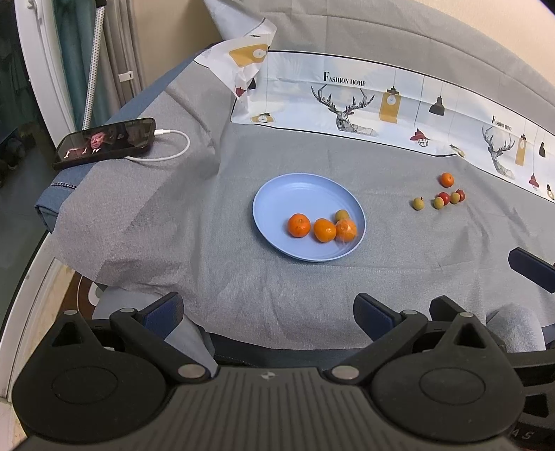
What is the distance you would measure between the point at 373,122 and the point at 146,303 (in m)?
0.747

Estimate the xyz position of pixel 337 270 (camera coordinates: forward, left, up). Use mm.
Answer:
(398, -93, -70)

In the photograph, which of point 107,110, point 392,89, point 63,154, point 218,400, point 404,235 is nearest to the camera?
point 218,400

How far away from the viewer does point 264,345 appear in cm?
32.7

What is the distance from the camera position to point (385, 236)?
0.452m

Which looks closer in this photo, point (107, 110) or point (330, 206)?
point (330, 206)

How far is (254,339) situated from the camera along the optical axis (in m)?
0.330

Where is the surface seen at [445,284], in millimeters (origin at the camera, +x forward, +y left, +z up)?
(386, -296, -102)

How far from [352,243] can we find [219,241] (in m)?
0.216

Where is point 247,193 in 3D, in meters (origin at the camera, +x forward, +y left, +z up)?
(0.489, 0.055, 0.060)

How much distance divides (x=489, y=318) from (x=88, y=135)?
74.2 centimetres

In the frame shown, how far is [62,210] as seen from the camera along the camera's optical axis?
0.726 ft

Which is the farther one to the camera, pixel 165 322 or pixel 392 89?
pixel 392 89

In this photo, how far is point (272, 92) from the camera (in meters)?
0.708

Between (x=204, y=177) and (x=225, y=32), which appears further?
(x=225, y=32)

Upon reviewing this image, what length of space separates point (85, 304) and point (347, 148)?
0.993 metres

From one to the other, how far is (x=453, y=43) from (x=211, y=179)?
81.5 cm

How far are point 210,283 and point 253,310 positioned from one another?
73mm

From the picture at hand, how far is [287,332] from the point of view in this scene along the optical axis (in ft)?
1.117

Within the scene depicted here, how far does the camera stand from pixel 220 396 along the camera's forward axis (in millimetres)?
49

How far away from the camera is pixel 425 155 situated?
0.644 meters

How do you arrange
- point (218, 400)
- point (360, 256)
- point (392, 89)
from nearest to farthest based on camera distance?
1. point (218, 400)
2. point (360, 256)
3. point (392, 89)

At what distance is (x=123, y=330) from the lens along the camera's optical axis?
7.4 centimetres
